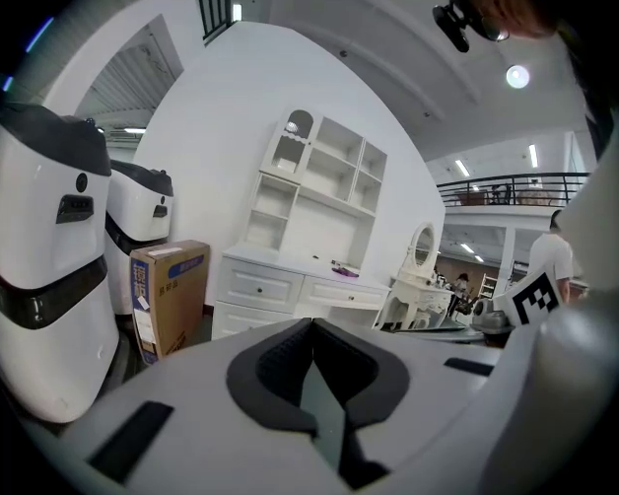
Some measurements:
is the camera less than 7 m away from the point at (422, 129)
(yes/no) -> yes
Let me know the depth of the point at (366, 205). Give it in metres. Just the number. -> 1.33
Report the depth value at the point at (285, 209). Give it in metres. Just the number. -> 1.21
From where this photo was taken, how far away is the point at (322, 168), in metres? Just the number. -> 1.25
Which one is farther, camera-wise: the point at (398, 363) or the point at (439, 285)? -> point at (439, 285)
